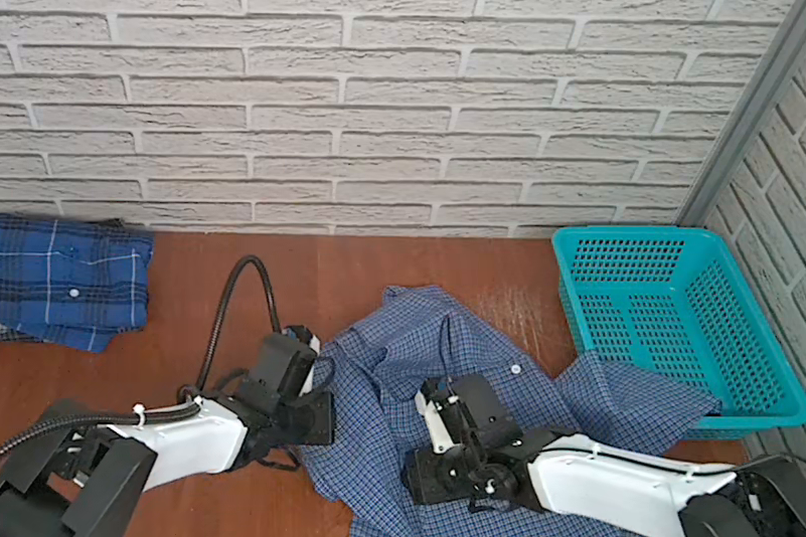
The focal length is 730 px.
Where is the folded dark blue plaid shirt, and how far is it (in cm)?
(21, 278), 105.3 cm
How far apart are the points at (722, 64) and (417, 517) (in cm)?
77.6
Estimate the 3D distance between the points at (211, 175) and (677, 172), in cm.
75.5
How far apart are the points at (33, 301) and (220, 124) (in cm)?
38.1
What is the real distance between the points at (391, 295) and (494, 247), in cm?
24.7
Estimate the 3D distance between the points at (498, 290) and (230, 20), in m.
0.591
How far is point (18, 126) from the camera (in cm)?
110.6
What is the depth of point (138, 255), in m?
1.098
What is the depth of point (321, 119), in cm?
110.5
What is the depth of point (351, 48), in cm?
101.6
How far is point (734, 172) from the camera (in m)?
1.121
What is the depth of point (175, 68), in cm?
103.6
